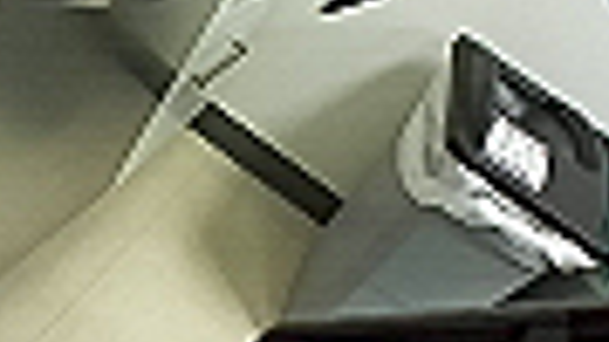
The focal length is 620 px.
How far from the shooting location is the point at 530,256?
0.95 meters

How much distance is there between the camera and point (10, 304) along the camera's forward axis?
107.8 cm

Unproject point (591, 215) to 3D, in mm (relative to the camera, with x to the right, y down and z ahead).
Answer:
(423, 65, 975)

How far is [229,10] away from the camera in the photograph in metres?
1.13

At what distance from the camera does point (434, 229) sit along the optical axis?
1002 mm

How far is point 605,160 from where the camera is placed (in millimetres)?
1113

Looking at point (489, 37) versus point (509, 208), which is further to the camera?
point (489, 37)

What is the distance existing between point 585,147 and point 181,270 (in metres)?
0.84

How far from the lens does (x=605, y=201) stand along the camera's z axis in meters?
1.02

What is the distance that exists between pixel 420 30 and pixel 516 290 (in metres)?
0.64

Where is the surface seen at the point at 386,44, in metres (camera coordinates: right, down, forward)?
(0.190, -0.300, 1.486)

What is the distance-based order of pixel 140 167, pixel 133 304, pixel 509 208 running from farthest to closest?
1. pixel 140 167
2. pixel 133 304
3. pixel 509 208

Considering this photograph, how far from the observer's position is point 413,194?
1.01m

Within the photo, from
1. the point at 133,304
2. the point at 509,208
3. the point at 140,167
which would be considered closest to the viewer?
the point at 509,208

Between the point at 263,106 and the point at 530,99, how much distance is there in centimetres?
65.8

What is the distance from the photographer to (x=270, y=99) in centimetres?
163.8

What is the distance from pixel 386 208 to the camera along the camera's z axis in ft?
3.83

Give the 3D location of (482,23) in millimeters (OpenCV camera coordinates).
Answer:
(386, -324, 1404)

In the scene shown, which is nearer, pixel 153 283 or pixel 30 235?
pixel 30 235

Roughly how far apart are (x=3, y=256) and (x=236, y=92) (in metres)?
0.87

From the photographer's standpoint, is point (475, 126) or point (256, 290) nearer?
point (475, 126)

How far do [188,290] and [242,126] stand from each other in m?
0.53

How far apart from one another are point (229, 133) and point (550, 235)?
96.2 cm
